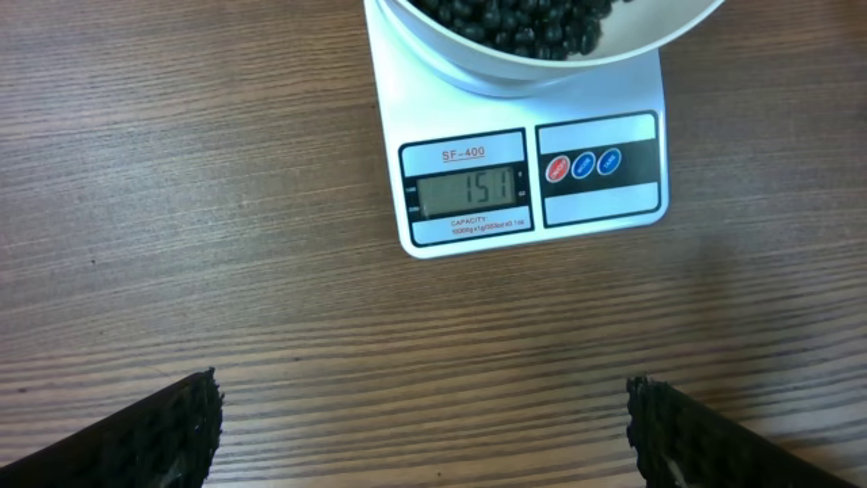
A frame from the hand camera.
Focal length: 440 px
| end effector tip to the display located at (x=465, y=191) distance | 15.5 centimeters |
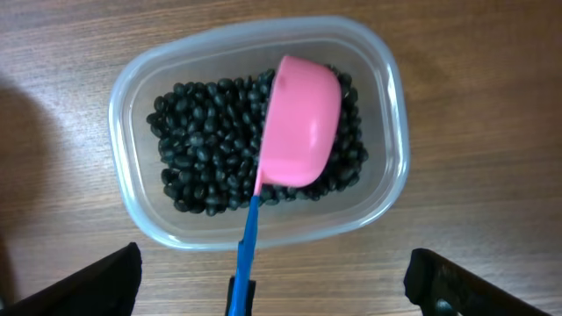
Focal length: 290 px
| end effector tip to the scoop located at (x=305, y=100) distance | 7.6 centimeters |
